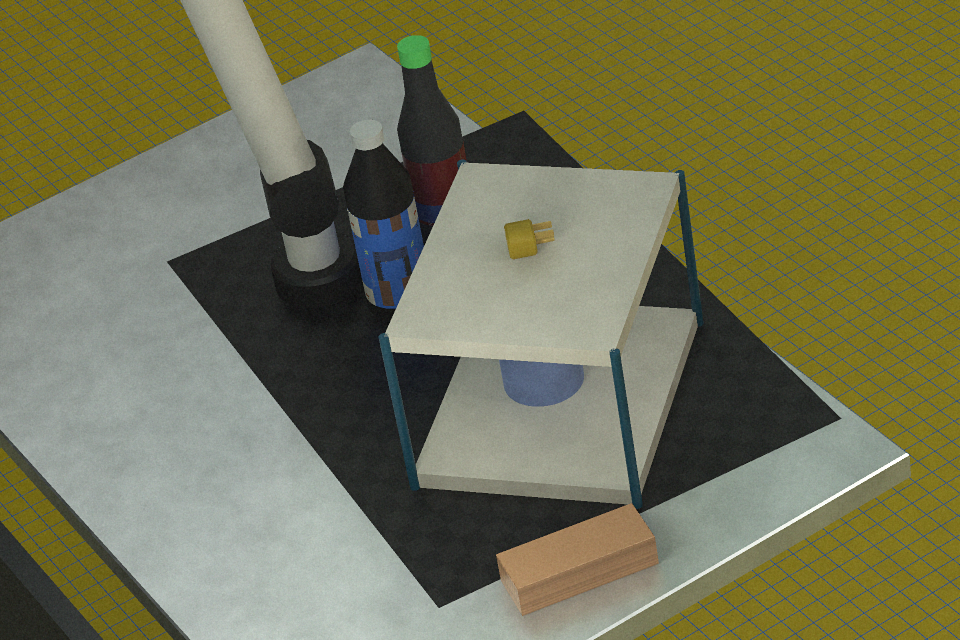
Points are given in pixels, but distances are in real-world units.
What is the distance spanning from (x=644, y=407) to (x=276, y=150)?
16.64 inches

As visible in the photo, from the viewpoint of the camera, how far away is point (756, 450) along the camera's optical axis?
274.5 cm

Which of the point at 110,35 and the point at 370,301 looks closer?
the point at 370,301

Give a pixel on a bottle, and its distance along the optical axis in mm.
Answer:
(427,132), 2935 mm

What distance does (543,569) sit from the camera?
2.620 meters

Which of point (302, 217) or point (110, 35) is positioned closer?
point (302, 217)

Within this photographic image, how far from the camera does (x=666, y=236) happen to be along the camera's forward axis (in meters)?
4.136

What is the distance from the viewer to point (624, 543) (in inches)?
103.56

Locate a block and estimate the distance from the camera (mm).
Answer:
[577,559], 2624 mm

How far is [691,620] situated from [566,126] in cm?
100.9

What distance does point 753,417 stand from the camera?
278.0 cm

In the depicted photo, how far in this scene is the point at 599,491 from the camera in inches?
106.84

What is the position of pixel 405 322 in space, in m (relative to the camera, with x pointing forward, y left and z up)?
(2.674, 0.064, -0.002)

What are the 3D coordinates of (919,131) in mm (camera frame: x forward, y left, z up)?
(4236, -597, 256)

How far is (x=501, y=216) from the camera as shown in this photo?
277.2cm

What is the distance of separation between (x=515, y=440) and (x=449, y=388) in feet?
0.333

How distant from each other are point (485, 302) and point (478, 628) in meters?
0.280

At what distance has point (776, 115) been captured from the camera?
4.312 meters

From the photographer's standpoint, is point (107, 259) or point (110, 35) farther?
point (110, 35)
